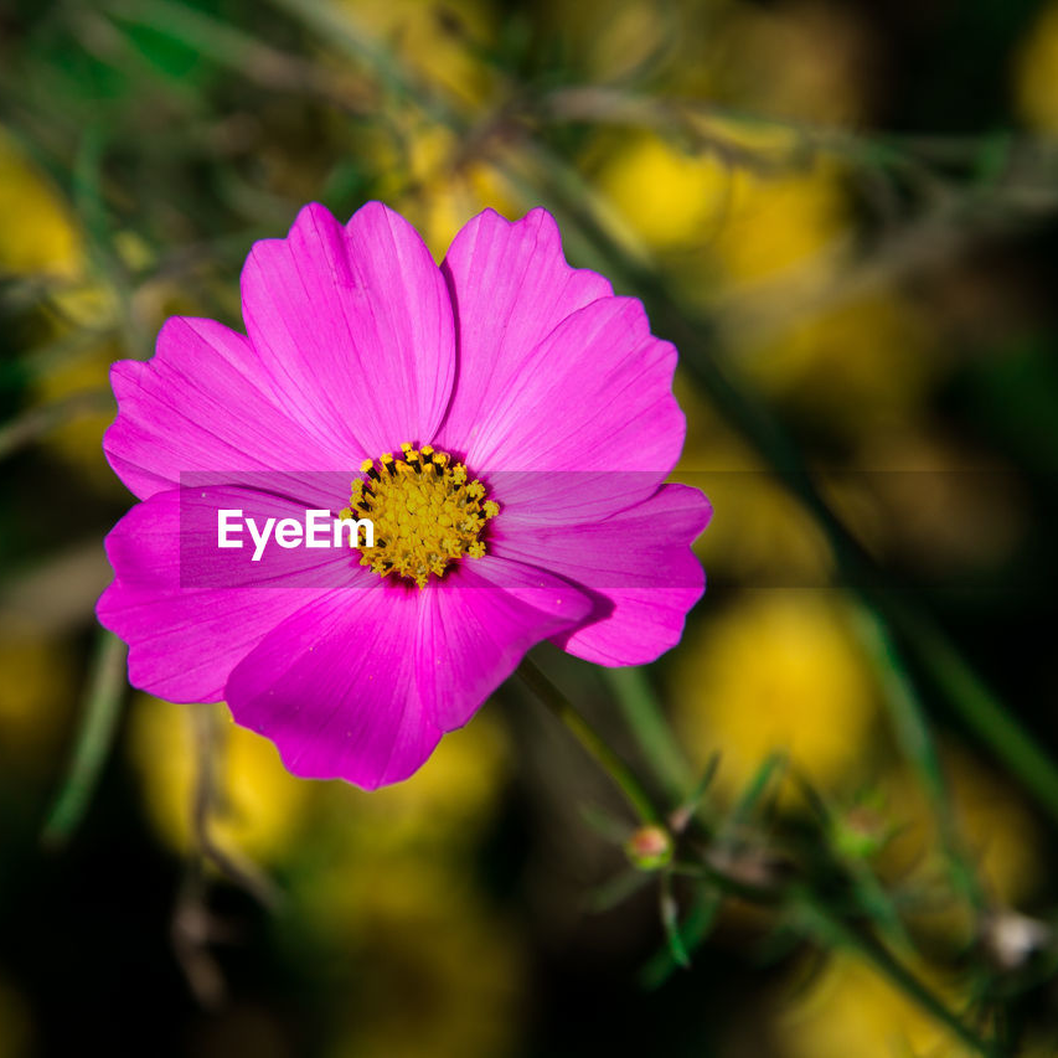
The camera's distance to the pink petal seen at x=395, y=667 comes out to 6.8 inches.
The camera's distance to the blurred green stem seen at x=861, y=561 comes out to 8.2 inches.
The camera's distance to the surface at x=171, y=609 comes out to 6.7 inches.
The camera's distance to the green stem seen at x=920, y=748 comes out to 8.4 inches.
